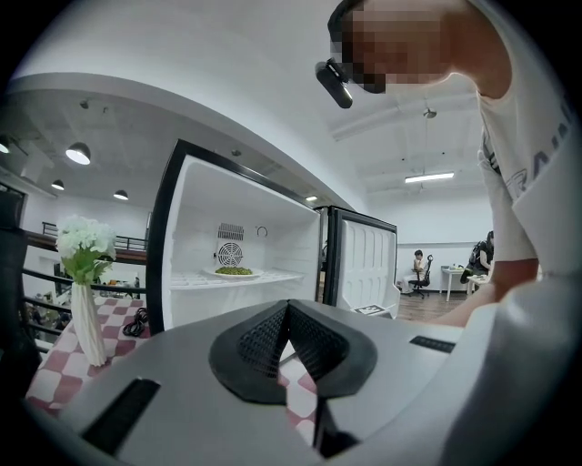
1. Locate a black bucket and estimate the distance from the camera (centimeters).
Not in frame.
2. Locate the fridge with one point.
(227, 263)
3. If I'm looking through this camera, how far away is the point at (206, 308)?
Roughly 35.0cm.
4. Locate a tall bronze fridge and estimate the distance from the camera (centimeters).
Not in frame.
